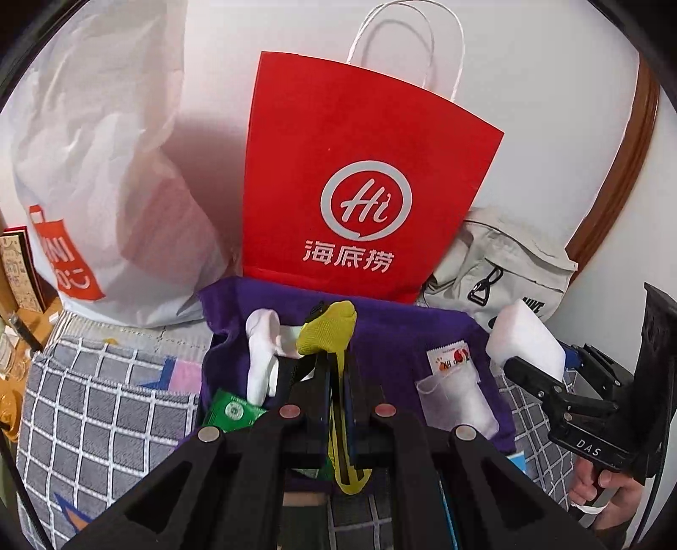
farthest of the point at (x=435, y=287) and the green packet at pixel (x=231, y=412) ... the point at (x=435, y=287)
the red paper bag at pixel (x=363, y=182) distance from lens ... 211 mm
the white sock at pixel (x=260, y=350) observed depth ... 215 mm
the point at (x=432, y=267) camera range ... 298 mm
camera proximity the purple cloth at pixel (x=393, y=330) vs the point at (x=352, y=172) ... the point at (x=352, y=172)
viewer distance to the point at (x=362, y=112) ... 166 mm
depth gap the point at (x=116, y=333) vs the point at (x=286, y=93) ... 70 mm
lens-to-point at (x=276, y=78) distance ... 140 mm
